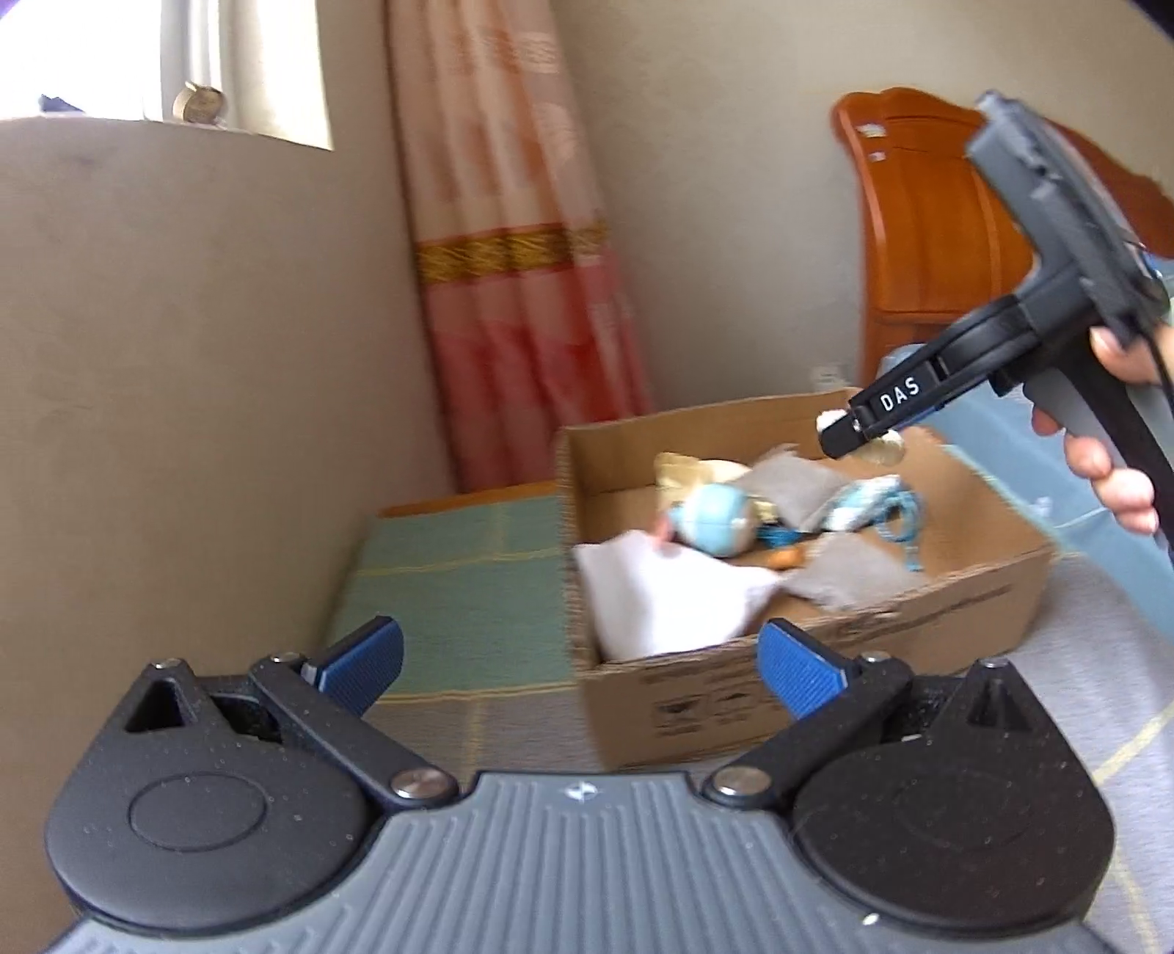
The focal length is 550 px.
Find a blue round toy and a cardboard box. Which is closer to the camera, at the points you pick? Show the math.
Blue round toy: at (715, 518), depth: about 32.4 cm
Cardboard box: at (682, 707), depth: about 21.3 cm
Depths: 21.3 < 32.4
Closer: cardboard box
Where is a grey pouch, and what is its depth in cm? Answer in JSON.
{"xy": [784, 478], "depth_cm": 36.8}
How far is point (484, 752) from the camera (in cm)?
25.8
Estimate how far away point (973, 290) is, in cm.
99.2
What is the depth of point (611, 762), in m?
0.23
